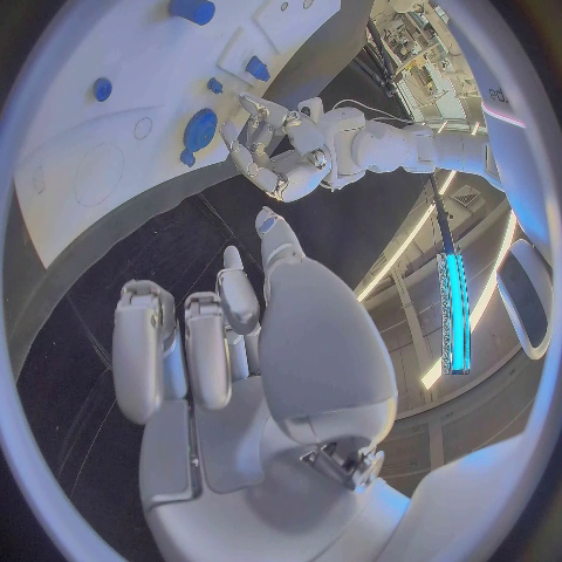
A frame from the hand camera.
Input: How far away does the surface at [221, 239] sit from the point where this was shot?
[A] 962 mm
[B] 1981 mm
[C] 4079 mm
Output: [A]
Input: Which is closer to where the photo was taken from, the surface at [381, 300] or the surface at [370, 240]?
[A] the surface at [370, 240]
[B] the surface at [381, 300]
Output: [A]
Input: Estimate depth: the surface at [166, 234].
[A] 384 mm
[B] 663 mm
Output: [B]
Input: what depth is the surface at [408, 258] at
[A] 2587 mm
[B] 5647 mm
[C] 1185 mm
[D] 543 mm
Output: [A]
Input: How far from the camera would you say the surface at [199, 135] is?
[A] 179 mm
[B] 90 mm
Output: [A]
